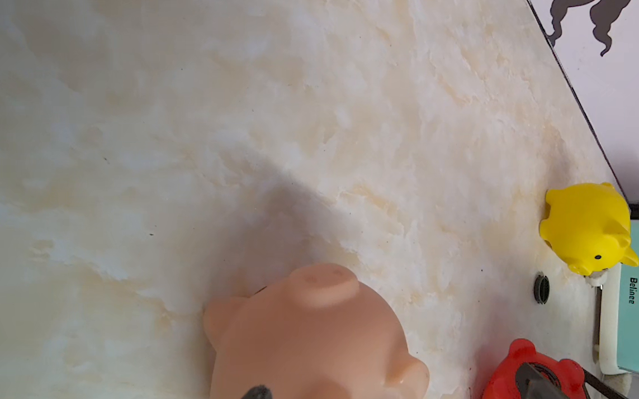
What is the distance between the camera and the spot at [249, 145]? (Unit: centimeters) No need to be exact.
25cm
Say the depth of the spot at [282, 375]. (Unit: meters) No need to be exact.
0.17m
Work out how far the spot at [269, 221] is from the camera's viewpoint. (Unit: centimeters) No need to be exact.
26cm
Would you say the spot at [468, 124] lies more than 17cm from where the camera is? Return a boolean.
True
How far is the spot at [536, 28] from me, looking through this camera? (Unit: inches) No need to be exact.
19in
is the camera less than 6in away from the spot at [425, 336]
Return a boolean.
False
